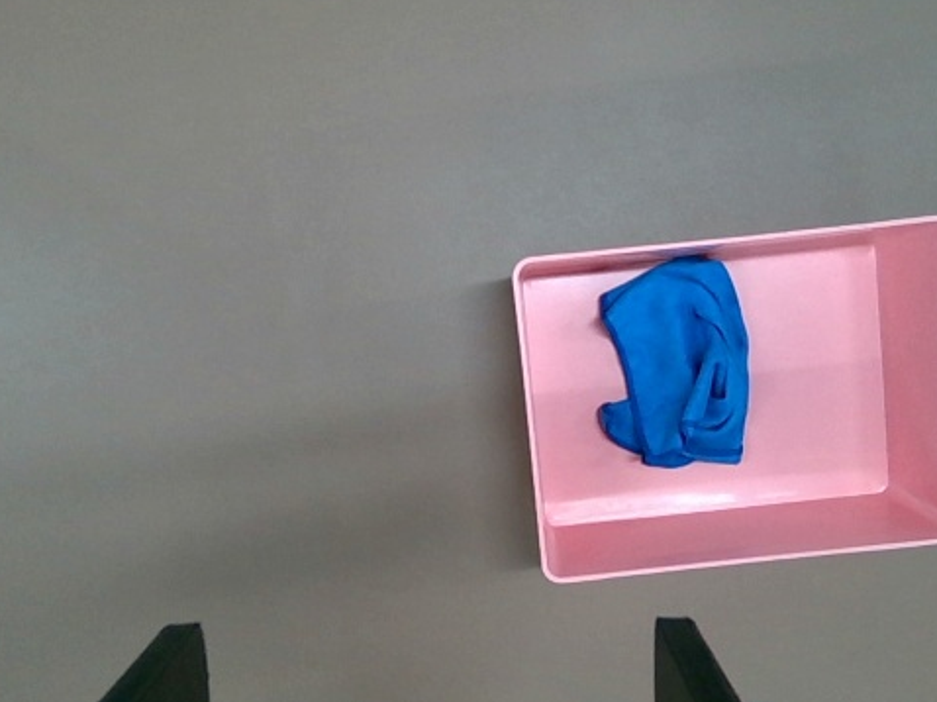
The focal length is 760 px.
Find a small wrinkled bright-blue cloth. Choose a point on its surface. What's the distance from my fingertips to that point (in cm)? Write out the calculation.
Where the fingertips would meet: pixel (430, 634), depth ≈ 16.4 cm
Small wrinkled bright-blue cloth: pixel (675, 385), depth ≈ 62.2 cm
Forward = object depth − fingertip depth = 62.2 − 16.4 = 45.8 cm
Right of the fingertips ≈ 17.0 cm
Down from the fingertips ≈ -3.7 cm
Straight-line distance = √(forward² + right² + down²) = √(45.8² + 17.0² + (-3.7)²) = 49.0 cm
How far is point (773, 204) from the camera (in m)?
0.634
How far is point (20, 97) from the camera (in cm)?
63.0
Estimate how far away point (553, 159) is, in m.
0.632
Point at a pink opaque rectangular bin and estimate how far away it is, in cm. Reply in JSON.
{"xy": [918, 377], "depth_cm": 59.9}
